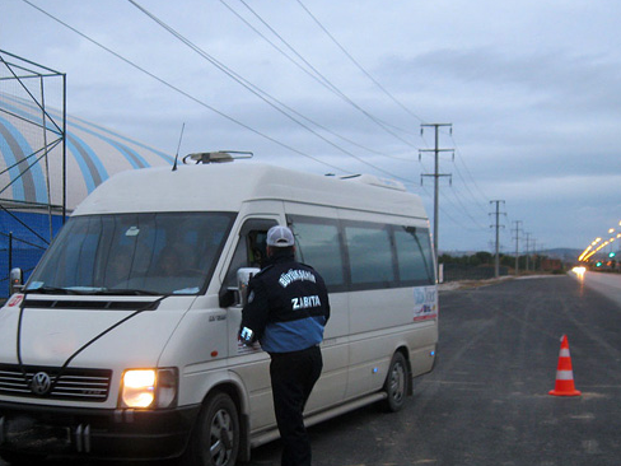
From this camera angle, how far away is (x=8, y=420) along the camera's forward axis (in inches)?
229

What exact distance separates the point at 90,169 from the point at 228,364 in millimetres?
30613

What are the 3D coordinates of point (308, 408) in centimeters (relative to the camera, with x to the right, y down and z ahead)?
(-2, 164, 763)

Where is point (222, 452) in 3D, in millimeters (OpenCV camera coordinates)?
(-682, 1692, 6248)

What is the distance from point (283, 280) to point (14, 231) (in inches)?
950

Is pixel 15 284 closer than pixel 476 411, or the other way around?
pixel 15 284

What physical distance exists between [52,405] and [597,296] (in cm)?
3867

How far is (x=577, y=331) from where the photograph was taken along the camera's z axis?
2051 centimetres

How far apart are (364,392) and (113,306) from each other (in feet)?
12.0

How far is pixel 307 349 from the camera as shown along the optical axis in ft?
19.3

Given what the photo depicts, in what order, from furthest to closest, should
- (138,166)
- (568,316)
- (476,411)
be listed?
1. (138,166)
2. (568,316)
3. (476,411)

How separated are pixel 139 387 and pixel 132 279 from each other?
3.69 ft

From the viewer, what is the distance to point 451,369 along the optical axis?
43.4ft

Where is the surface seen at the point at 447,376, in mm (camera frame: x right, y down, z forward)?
(2096, 2196, 12525)

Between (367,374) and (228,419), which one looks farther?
(367,374)

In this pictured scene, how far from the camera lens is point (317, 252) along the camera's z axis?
320 inches

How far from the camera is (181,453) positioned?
228 inches

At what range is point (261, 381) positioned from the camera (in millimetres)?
6829

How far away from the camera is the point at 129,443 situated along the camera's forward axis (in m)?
5.55

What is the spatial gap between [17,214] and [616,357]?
20.7m

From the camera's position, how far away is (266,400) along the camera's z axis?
6.90 meters

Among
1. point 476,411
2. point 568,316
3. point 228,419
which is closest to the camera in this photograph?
point 228,419

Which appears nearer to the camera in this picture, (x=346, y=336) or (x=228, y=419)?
(x=228, y=419)
